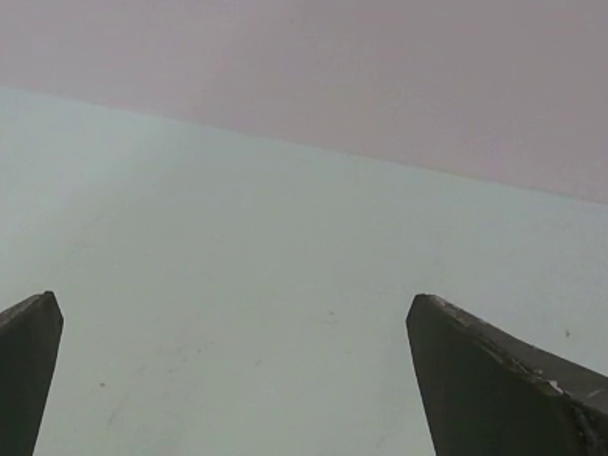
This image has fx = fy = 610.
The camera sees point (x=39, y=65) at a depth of 91 cm.
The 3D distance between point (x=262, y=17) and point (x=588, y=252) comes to 45 cm.
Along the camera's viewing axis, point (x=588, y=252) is 65 cm out.
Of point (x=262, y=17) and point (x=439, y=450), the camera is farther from point (x=262, y=17).
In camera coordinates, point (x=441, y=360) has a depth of 13 cm.
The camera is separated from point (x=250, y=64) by 79 cm.
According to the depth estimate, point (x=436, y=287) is 60 cm from the camera.
